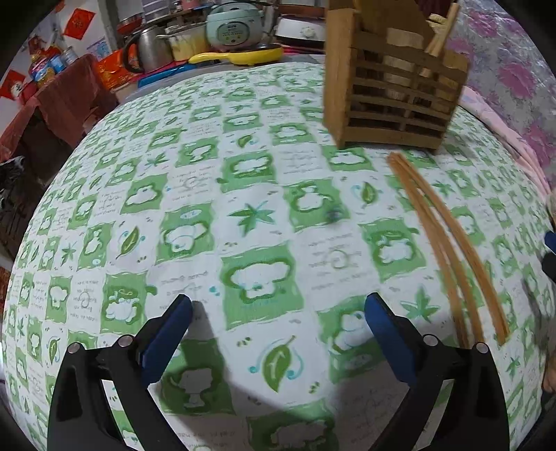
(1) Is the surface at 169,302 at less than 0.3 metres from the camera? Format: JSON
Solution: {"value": true}
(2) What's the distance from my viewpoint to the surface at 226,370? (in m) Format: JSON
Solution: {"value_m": 0.09}
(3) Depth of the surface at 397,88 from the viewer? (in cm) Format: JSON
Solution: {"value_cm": 13}
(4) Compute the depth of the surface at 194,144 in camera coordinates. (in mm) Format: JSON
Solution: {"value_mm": 196}
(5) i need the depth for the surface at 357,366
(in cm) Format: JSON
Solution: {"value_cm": 9}
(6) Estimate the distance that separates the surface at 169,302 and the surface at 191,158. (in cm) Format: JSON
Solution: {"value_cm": 14}
